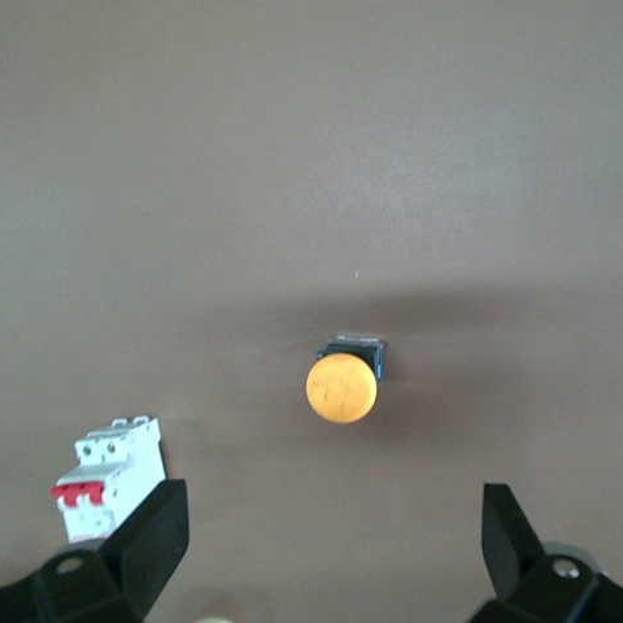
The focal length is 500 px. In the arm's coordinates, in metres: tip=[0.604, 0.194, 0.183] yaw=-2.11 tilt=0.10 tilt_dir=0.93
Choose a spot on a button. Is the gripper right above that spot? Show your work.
Button: at (340, 387)
Spot straight below the gripper: (372, 399)
Gap right in the image ≈ -0.018 m
Gap up in the image ≈ 0.007 m
Image right, in the arm's axes = (cos(yaw), sin(yaw)) = (cos(-2.11), sin(-2.11)) = (-0.513, -0.858)
Image up, in the arm's axes = (-sin(yaw), cos(yaw)) = (0.858, -0.513)
Move = gap right * image right + gap up * image up = -0.018 * (-0.513, -0.858) + 0.007 * (0.858, -0.513) = (0.015, 0.012) m
Target = tip + move = (0.604, 0.194) + (0.015, 0.012) = (0.619, 0.206) m
Distance to move = sqrt(0.015^2 + 0.012^2) = 0.019 m
Lined up (within 0.02 m)? 0.019 < 0.02, so yes
